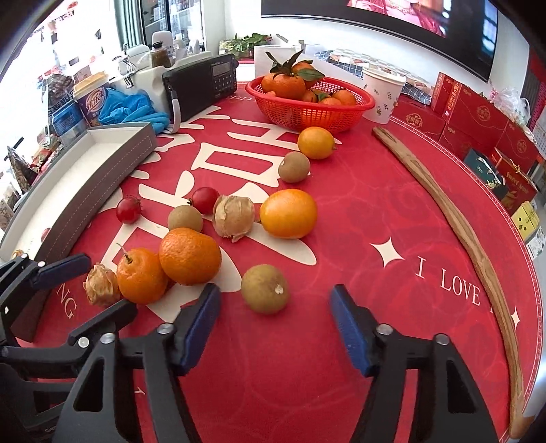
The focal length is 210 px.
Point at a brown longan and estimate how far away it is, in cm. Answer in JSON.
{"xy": [264, 289], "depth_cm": 10.3}
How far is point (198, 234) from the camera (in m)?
0.113
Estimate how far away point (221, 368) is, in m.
0.098
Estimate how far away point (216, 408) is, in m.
0.083
